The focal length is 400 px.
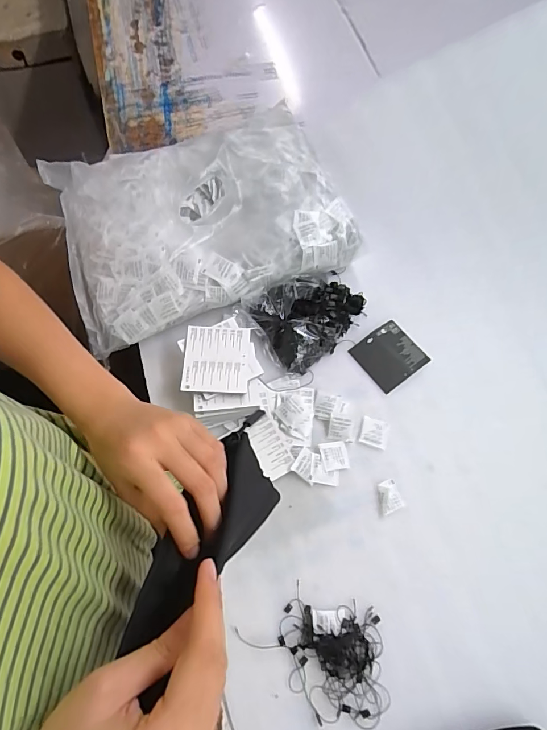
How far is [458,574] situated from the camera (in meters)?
0.53

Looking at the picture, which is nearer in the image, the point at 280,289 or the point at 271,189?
the point at 280,289

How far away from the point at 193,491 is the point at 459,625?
44.6 cm

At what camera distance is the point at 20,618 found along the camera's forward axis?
0.643 feet

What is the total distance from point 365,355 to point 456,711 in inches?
17.85

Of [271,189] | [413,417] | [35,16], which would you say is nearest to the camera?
[413,417]

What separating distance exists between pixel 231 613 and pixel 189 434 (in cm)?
32.7

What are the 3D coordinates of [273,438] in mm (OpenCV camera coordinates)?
(-1, 106, 573)

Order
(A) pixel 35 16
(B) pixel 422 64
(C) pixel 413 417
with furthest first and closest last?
(A) pixel 35 16 > (B) pixel 422 64 > (C) pixel 413 417

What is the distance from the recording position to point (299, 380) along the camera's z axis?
616mm

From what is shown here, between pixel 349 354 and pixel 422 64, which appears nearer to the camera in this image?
pixel 349 354

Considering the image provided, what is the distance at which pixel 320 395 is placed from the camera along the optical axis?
1.997ft

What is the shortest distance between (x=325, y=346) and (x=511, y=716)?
1.639ft

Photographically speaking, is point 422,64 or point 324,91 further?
point 324,91

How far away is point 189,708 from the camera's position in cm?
18.4

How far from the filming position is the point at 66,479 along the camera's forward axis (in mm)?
240

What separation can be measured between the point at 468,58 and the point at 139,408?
83.3cm

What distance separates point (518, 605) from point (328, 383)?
37.4 cm

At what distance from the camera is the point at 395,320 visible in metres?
0.68

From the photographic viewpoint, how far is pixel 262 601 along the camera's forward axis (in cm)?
49.4

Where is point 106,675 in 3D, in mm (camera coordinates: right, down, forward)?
(-85, 157, 197)

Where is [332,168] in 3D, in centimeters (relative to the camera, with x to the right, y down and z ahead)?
(13.2, -44.4, 93.2)

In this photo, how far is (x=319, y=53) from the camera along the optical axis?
42.05 inches
